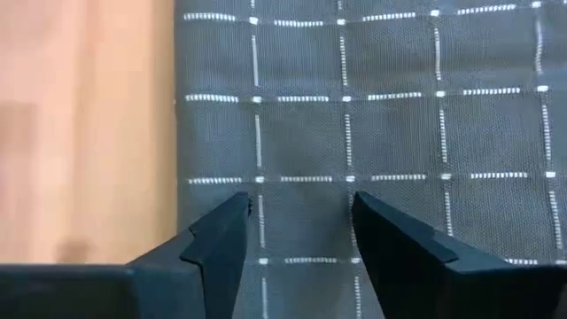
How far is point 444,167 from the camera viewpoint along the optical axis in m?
0.108

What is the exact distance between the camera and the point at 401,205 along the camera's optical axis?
10.9 centimetres

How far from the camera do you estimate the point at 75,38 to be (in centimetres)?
12.9

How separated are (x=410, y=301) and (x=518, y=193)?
0.228ft

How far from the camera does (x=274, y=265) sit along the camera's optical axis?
0.113 metres

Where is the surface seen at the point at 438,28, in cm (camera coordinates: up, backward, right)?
(5.1, -11.0, 6.0)

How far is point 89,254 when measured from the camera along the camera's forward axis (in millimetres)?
123

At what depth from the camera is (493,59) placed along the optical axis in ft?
0.348

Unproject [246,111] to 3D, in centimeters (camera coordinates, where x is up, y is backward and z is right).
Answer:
(2.0, -11.7, -1.5)

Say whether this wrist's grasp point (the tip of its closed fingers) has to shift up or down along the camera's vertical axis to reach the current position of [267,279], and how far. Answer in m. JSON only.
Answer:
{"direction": "down", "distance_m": 0.029}

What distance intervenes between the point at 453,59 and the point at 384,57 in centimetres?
2.6

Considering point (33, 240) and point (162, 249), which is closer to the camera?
point (162, 249)

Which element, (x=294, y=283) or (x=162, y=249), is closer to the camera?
(x=162, y=249)

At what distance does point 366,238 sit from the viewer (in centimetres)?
9.2

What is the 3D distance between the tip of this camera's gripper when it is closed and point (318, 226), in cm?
0.9

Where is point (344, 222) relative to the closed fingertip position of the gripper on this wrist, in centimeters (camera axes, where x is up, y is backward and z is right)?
(-0.6, -0.3, 1.3)

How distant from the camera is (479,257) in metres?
0.061

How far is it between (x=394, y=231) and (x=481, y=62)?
78 millimetres

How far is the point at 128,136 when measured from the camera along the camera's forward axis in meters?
0.124

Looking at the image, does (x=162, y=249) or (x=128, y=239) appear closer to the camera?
(x=162, y=249)

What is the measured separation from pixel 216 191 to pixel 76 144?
69mm

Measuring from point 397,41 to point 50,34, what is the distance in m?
0.154

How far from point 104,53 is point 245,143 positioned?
77mm

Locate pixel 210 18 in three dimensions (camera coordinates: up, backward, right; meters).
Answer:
(0.059, -0.119, -0.030)

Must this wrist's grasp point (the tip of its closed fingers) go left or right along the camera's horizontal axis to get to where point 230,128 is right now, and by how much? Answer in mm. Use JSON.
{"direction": "left", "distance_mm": 32}
